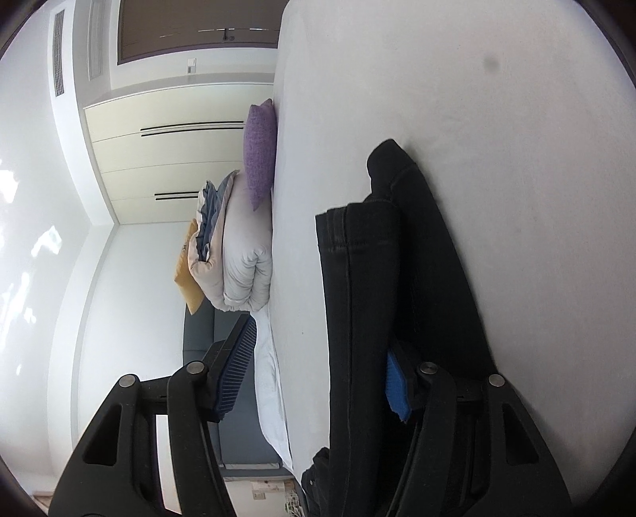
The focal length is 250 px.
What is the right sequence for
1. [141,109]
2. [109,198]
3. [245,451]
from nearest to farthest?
[245,451]
[141,109]
[109,198]

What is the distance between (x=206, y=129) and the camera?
2108 millimetres

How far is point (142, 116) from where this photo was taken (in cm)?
173.5

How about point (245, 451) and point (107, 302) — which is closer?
point (245, 451)

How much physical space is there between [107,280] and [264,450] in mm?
2501

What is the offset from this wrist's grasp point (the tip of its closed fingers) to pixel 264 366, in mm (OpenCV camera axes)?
(-295, 616, 1197)

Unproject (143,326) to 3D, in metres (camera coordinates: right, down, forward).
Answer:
(-1.691, 0.705, 1.936)

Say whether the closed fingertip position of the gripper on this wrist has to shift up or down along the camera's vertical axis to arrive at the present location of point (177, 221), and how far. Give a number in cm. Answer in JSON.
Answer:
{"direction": "up", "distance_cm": 49.0}

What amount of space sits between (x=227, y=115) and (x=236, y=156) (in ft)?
1.639

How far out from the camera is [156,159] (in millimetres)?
2187

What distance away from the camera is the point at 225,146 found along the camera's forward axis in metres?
2.330

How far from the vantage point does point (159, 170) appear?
2.303 meters

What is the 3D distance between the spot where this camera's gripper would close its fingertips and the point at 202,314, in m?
2.222

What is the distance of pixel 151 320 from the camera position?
199.9 cm

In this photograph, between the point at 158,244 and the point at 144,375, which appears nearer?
the point at 144,375

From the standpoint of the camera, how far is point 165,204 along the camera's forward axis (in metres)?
2.691

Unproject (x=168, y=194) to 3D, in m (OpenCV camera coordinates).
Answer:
(-1.804, -0.749, 2.593)

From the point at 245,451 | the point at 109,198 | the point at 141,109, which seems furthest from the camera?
the point at 109,198

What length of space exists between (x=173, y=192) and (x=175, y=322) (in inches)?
61.87

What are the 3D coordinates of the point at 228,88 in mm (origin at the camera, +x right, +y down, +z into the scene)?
(-805, -1564, 1821)

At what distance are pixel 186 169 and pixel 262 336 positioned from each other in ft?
6.922

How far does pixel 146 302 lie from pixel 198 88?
7.223 ft

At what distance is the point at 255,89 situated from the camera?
1899 mm

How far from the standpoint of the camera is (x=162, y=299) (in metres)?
2.185

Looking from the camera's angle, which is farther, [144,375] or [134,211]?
[134,211]

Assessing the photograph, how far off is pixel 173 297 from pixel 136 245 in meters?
1.064
